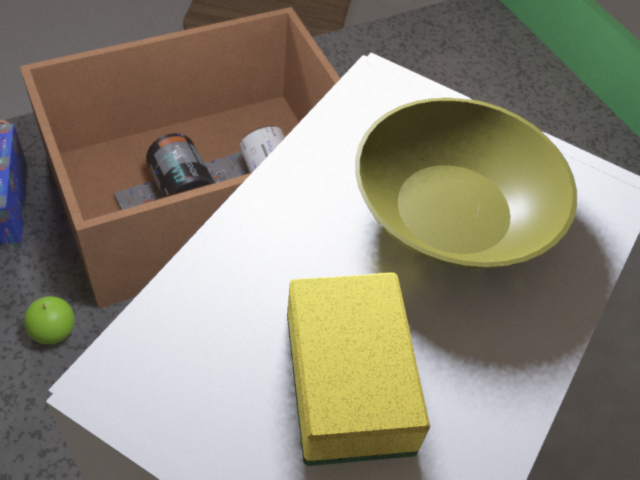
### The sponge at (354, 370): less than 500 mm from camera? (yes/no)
Yes

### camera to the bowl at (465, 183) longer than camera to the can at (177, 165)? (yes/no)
No

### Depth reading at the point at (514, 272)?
450 mm

